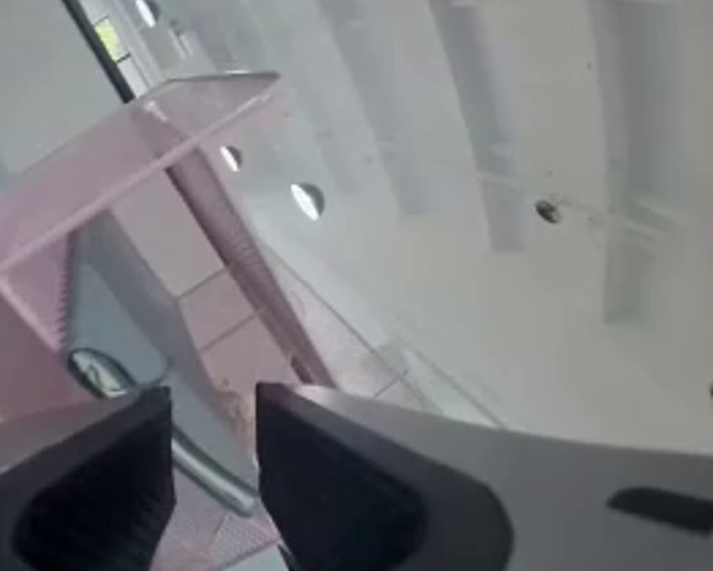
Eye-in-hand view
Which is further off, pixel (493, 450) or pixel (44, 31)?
pixel (44, 31)
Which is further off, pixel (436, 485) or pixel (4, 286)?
pixel (4, 286)
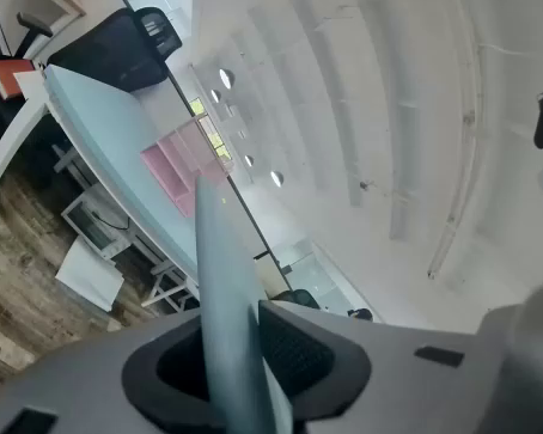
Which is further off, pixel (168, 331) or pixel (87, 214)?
pixel (87, 214)
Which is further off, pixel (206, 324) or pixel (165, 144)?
pixel (165, 144)
